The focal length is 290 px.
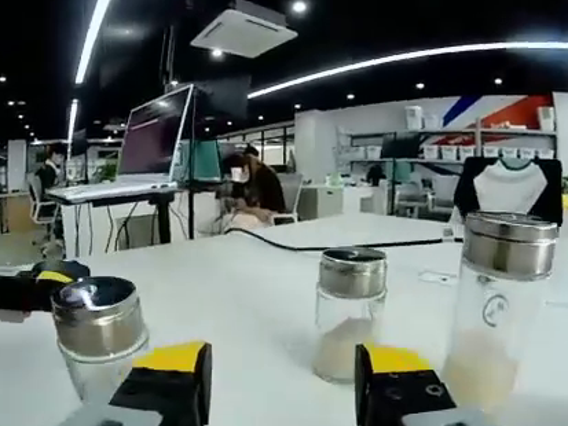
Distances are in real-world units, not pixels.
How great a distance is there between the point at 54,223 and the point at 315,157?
16.005 ft

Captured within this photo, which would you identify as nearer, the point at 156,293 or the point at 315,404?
the point at 315,404

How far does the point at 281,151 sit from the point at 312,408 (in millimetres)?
5988

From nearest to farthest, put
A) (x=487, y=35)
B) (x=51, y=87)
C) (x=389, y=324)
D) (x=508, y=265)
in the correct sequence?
1. (x=508, y=265)
2. (x=389, y=324)
3. (x=487, y=35)
4. (x=51, y=87)

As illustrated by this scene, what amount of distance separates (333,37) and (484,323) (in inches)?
168.90

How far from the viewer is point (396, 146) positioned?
354.0 cm

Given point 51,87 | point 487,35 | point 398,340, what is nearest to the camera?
point 398,340

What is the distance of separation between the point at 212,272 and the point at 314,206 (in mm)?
3218

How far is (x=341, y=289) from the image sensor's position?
16.7cm

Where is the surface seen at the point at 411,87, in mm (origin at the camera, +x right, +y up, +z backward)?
(2436, 2403, -4788)

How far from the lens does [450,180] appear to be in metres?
3.92

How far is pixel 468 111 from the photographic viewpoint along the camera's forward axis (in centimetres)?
424.5

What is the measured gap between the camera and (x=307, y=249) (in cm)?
51.4

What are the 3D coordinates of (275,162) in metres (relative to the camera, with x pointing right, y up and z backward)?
(-0.172, 1.050, -6.014)

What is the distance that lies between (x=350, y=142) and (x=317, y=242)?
555.6 cm

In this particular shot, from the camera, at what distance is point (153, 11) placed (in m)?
0.52

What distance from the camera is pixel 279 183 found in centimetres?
237.5

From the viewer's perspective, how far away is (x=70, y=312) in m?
0.09

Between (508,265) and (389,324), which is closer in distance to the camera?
(508,265)

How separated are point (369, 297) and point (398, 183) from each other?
3.77 m

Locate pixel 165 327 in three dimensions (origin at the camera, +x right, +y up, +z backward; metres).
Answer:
(-0.112, -0.109, -0.244)

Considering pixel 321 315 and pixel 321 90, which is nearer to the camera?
pixel 321 315

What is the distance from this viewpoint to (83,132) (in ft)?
11.09
